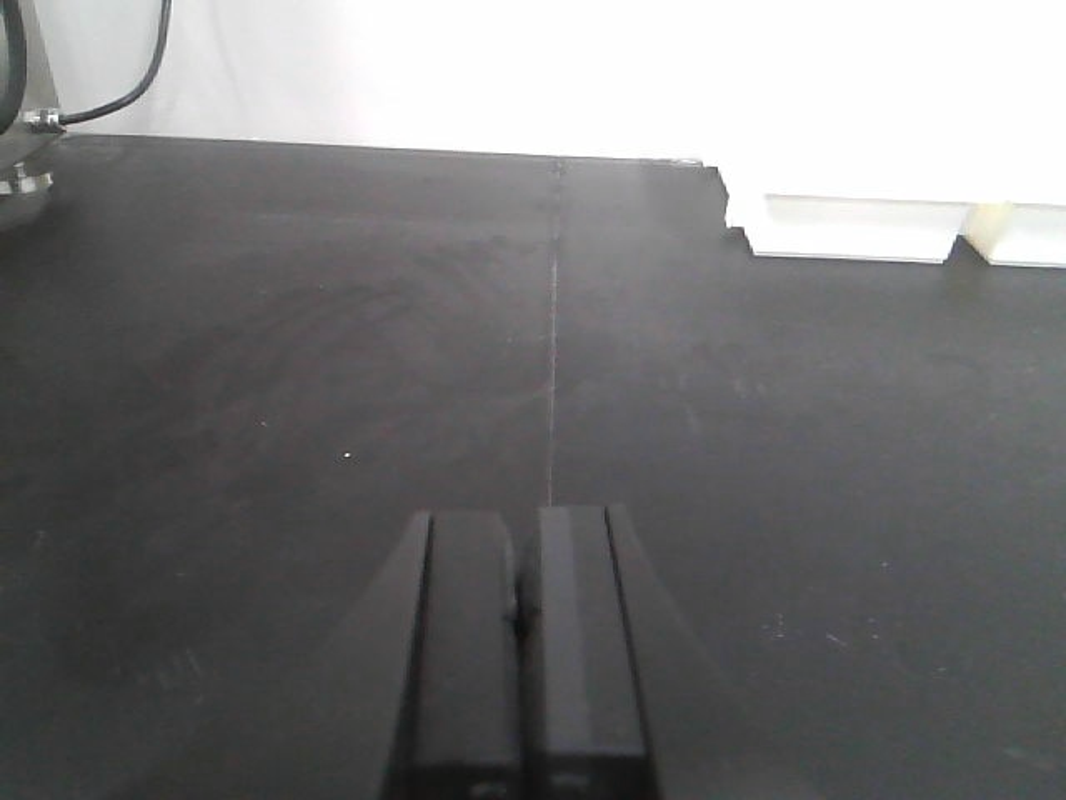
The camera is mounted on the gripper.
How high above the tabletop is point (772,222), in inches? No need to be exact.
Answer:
1 inch
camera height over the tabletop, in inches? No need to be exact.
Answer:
9 inches
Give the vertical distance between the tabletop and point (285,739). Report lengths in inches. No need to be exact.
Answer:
7 inches
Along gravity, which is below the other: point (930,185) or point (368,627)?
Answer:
Point (930,185)
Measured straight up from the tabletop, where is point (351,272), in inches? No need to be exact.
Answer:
0 inches
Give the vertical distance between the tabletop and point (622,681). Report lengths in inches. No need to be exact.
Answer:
7 inches
